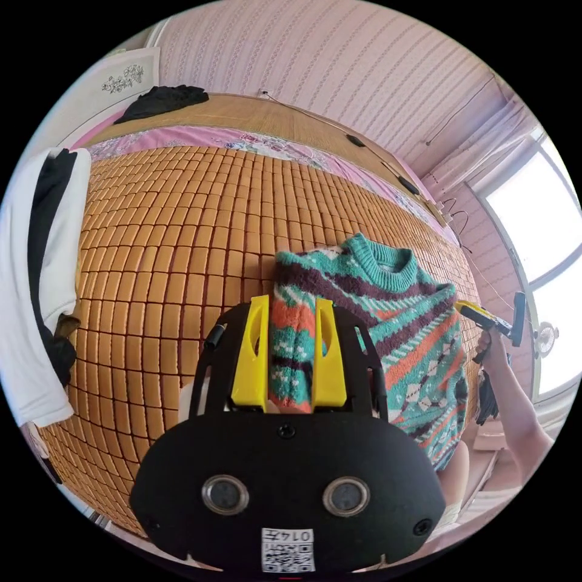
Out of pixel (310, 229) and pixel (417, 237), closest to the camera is pixel (310, 229).
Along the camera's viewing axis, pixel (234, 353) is 7.7 cm out.
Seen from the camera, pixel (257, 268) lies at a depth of 20.7 cm.
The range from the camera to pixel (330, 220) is 29.4 cm.
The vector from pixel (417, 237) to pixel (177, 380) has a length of 66.0 cm.
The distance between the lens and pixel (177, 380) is 13.3 cm.
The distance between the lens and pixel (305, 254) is 22.5 cm.
